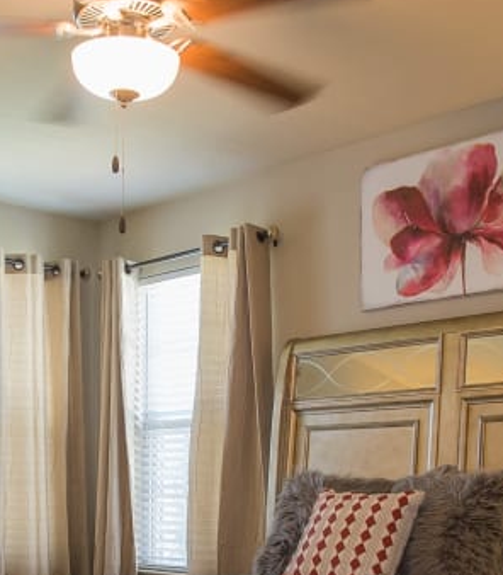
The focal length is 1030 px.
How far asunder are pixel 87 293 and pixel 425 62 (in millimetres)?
2588

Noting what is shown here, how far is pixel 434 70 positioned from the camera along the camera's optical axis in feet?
13.0

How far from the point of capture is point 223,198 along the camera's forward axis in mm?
5280

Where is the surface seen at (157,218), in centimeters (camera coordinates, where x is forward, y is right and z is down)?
(560, -51, -36)

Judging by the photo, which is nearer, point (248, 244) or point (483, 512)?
point (483, 512)

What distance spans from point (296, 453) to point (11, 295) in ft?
5.76

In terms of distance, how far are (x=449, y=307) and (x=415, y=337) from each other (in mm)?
191

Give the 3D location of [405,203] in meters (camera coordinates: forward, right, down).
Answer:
(4.51, 0.64, -0.34)

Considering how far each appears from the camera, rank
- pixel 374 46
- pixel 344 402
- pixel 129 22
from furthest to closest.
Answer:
pixel 344 402, pixel 374 46, pixel 129 22

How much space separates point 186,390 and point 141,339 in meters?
0.42

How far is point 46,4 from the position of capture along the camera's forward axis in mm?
3299

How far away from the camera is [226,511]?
182 inches

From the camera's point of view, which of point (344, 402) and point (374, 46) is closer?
point (374, 46)

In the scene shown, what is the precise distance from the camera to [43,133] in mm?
4420

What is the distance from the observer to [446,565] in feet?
10.6

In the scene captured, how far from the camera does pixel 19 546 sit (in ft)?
16.2

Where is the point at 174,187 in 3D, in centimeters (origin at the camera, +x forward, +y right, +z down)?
(533, -40, -50)

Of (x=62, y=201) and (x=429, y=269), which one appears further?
(x=62, y=201)

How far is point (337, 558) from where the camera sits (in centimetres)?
333

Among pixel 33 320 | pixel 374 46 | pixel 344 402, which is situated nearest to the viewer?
pixel 374 46

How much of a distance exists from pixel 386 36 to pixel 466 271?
3.47 feet

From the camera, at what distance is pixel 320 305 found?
4.79 meters

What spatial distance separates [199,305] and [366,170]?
1053 mm
